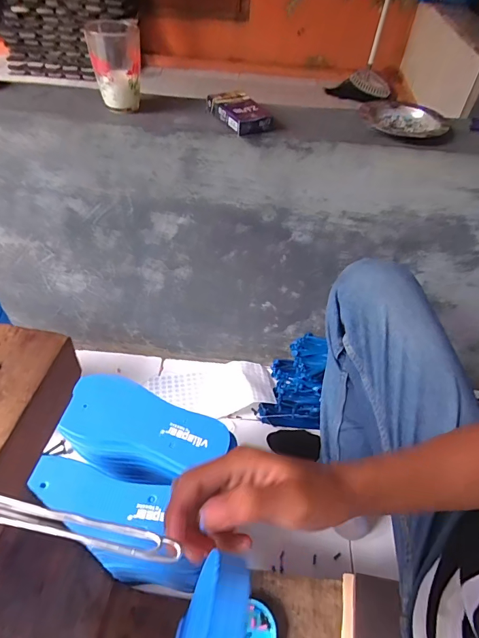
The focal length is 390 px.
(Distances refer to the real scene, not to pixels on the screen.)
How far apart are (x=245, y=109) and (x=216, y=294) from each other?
12.94 inches

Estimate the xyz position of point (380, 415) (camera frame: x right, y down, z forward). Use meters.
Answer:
(0.170, 0.117, 0.470)

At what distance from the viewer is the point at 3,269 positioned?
0.742 m

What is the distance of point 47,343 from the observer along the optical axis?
0.762 feet

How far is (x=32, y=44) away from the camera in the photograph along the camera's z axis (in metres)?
1.705

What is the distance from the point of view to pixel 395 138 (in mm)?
512

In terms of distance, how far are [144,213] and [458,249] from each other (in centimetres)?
50.3

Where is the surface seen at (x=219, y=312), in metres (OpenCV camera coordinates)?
(-0.040, -0.013, 0.782)

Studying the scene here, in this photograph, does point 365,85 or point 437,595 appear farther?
point 365,85

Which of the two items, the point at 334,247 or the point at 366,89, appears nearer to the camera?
the point at 334,247

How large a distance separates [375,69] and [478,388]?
158.9 cm

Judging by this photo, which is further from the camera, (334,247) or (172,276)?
(172,276)

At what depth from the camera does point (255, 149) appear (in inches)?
20.93

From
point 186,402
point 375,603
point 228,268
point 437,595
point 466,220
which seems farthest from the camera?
point 186,402

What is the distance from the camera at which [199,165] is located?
0.564 metres

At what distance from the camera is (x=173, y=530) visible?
0.235 meters

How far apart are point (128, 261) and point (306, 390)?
417 millimetres

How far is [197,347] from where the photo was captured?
873mm

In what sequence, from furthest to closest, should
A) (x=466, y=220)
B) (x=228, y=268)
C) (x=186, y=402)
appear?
(x=186, y=402) > (x=228, y=268) > (x=466, y=220)

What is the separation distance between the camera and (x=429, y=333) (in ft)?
1.476

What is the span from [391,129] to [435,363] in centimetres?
31.1

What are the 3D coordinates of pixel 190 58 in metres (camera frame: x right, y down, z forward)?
(-0.254, -1.337, 2.008)

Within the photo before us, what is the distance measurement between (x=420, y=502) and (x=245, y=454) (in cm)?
16.2
